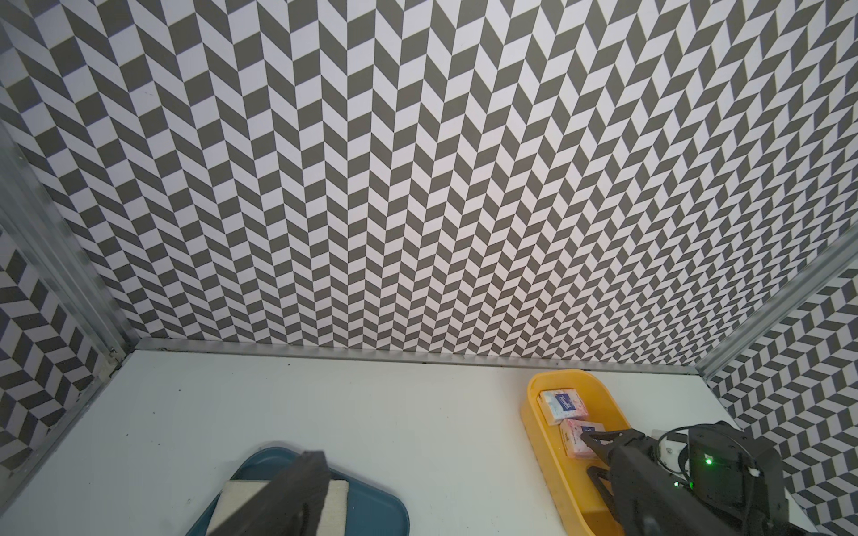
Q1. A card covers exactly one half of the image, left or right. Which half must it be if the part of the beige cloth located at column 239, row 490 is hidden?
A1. left

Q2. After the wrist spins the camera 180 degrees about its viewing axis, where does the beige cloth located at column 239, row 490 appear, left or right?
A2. right

